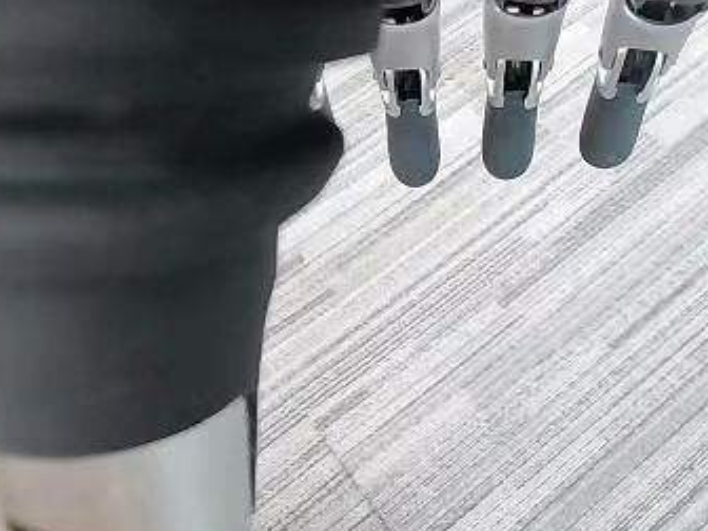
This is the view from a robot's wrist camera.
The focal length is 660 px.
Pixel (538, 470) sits 0.572 m from the camera.
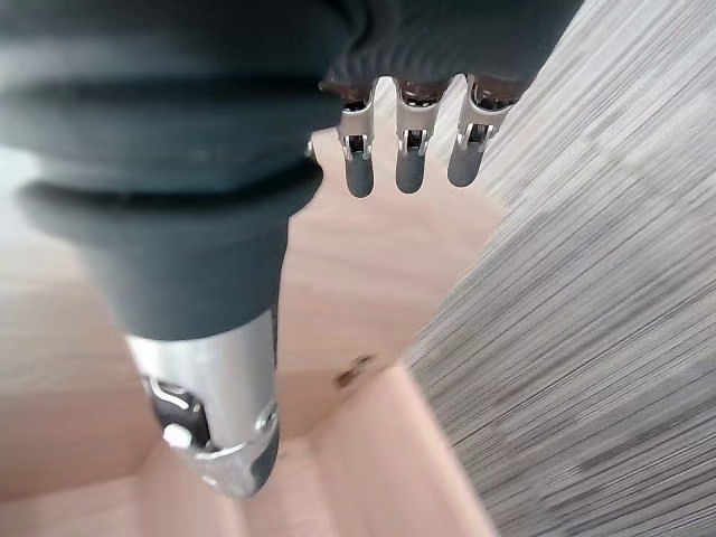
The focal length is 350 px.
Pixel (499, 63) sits 0.075 m from the camera.
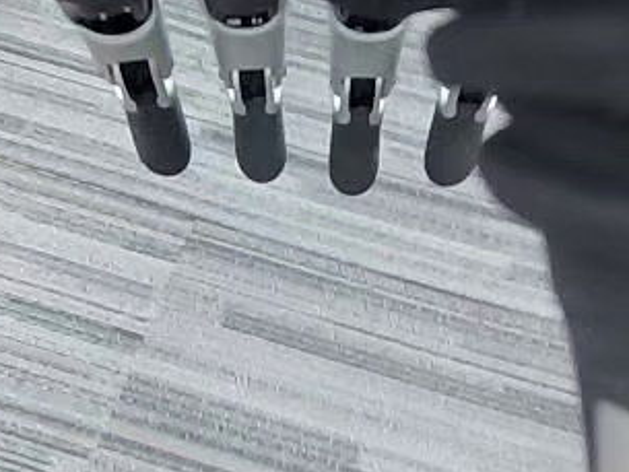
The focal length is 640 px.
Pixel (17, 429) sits 0.538 m from the camera.
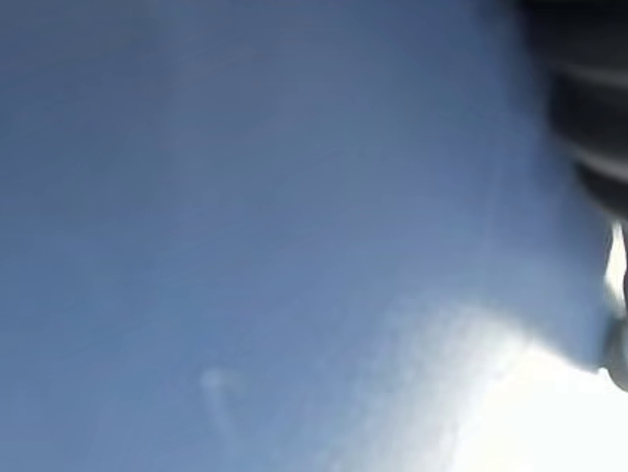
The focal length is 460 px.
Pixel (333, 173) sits 0.070 m from the camera.
